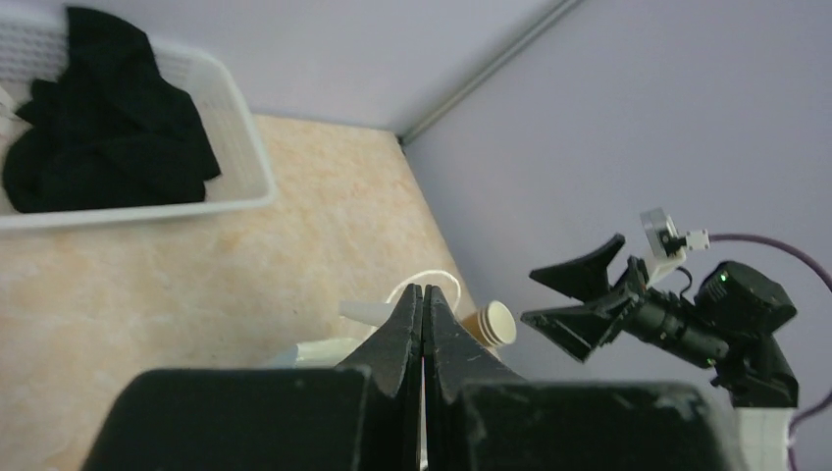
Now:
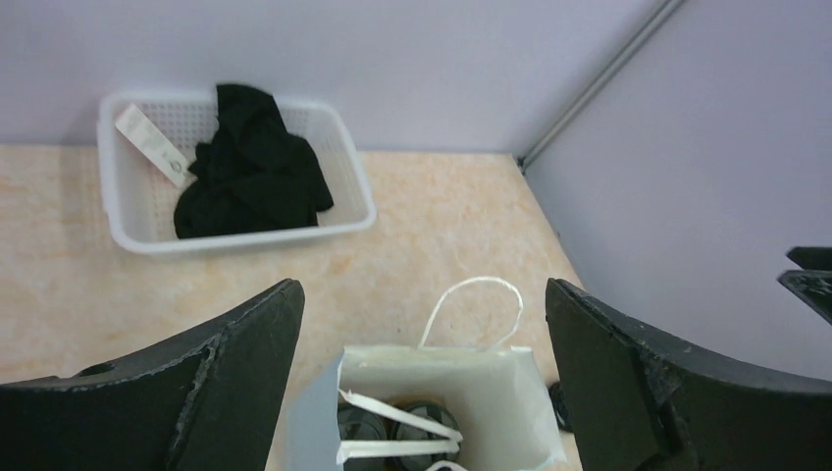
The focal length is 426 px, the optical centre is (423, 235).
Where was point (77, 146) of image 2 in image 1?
out of view
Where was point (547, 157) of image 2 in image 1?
[429, 138]
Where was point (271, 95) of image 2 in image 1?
[144, 32]
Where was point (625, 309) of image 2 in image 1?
[487, 283]
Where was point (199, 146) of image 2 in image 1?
[36, 84]
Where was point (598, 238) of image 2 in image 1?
[468, 220]
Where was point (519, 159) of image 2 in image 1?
[399, 137]
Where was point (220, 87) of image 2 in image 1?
[72, 11]
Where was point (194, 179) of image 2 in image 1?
[27, 126]
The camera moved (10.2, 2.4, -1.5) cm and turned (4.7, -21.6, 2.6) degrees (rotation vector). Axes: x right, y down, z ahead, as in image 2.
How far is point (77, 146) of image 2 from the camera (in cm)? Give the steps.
Match in image 1: out of view, so can't triangulate
Depth by eye ≈ 62.9 cm
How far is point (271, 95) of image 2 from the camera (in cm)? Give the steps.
Match in image 1: (144, 32)
Lens distortion: small
Corrected for the turn = (144, 32) rotated by (-4.7, 21.6, -2.6) degrees = (334, 107)
Parallax in x = 334 − 271 = 63 px
Pixels from centre = 334 − 423 = -89 px
Depth = (focal length × move right − pixels from centre × move ahead) ÷ parallax = (426 × 10.2 − (-89) × (-1.5)) ÷ 63 = (4345.2 − 133.5) ÷ 63 = 4211.7 ÷ 63 = 66.9 cm
